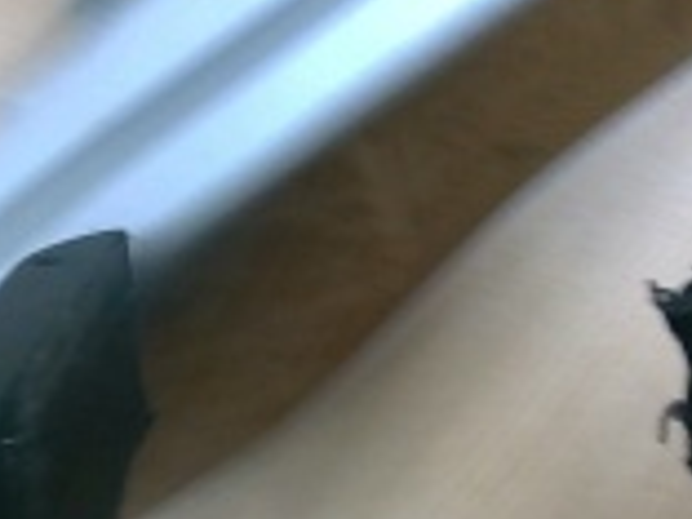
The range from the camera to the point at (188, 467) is 19.1cm.
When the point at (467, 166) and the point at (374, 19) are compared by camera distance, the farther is the point at (467, 166).
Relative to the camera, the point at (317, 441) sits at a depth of 19.3cm.
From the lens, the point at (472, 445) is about 19.2cm away.
